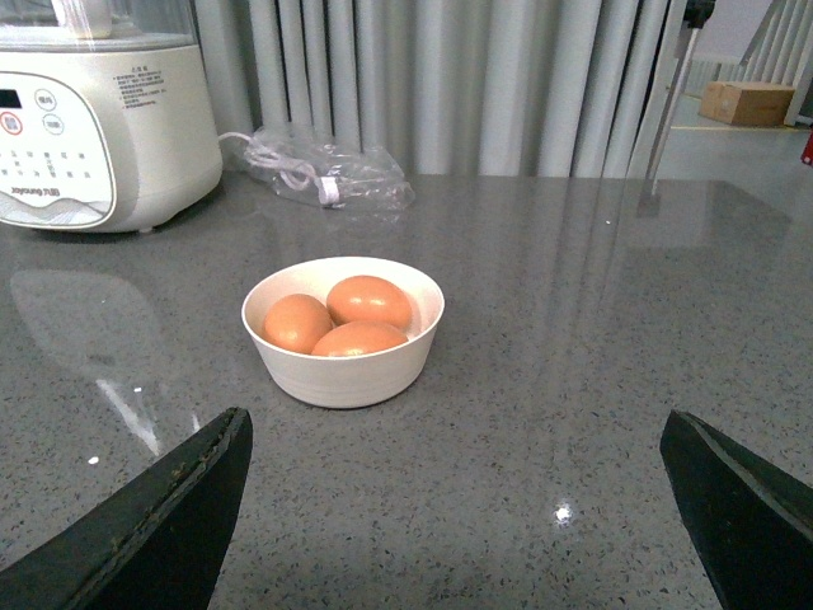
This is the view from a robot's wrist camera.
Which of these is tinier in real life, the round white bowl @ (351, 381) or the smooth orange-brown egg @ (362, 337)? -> the smooth orange-brown egg
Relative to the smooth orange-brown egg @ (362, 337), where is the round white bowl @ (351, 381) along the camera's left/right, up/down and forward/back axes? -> 0.5 centimeters left / 2.3 centimeters down / 0.9 centimeters back
